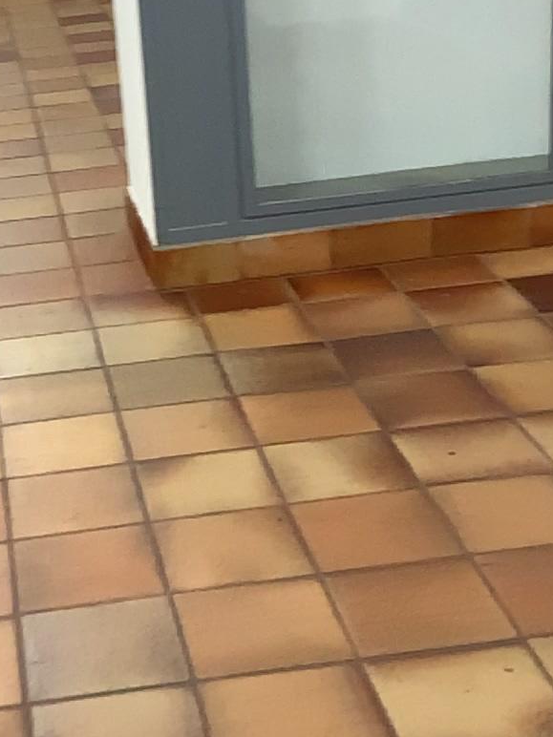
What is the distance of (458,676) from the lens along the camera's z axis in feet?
7.52

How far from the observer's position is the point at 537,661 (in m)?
2.32

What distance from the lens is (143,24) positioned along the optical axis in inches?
143

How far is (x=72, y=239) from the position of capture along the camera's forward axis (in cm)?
421

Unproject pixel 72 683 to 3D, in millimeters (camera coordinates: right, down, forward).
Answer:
(-309, 474, 2302)

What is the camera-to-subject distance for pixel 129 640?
7.89ft

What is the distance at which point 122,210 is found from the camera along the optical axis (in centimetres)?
440

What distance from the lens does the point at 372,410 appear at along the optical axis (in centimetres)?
311

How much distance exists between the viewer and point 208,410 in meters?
3.15

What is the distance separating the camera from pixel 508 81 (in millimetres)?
4225

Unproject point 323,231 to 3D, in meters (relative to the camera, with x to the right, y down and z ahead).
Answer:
(0.12, -0.36, 4.05)
